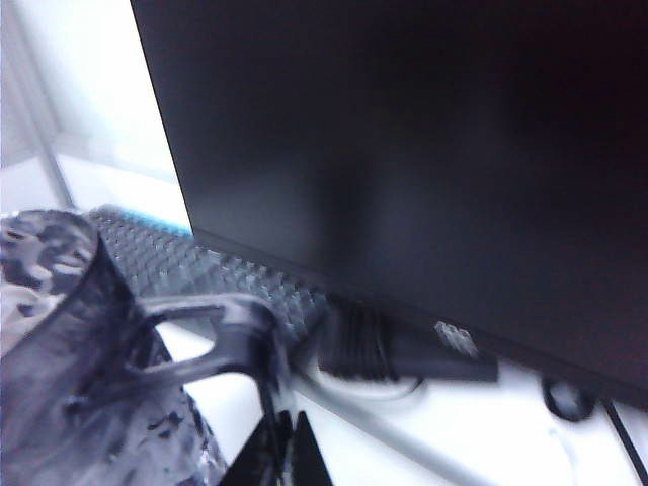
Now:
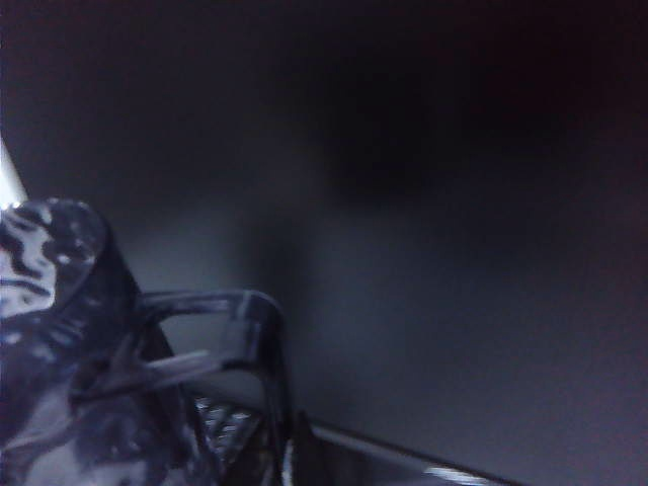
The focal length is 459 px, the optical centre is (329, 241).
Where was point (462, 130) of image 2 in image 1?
[454, 31]
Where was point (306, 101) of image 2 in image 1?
[352, 15]
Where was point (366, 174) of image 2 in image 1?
[390, 71]
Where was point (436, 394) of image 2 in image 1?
[438, 265]
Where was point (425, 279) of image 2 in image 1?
[430, 159]
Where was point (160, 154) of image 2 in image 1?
[255, 64]
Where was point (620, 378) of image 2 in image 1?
[573, 242]
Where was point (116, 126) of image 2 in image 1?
[229, 43]
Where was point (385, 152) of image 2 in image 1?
[403, 52]
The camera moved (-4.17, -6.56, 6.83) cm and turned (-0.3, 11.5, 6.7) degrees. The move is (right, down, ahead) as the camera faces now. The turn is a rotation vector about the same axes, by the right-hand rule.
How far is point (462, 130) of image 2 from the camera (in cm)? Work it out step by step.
Match in image 1: (454, 31)
Lens distortion: small
With the camera's turn undone = (454, 31) rotated by (0.3, -11.5, -6.7) degrees = (335, 27)
Shift in x = 335 - 462 = -127 px
Pixels from centre = 335 - 329 = 6 px
Depth = (focal length * move right - pixels from centre * move ahead) / shift = (459 * (-4.17) - 6 * 6.83) / (-127) = (-1914.03 - 40.98) / (-127) = -1955.01 / (-127) = 15.4 cm
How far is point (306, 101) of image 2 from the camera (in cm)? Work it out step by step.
Match in image 1: (352, 15)
Lens distortion: small
With the camera's turn undone = (352, 15) rotated by (0.3, -11.5, -6.7) degrees = (232, 13)
Shift in y = 13 - 101 = -88 px
Pixels from centre = 13 - 241 = -228 px
Depth = (focal length * move down - pixels from centre * move ahead) / shift = (459 * (-6.56) - (-228) * 6.83) / (-88) = (-3011.04 - (-1557.24)) / (-88) = -1453.8 / (-88) = 16.5 cm
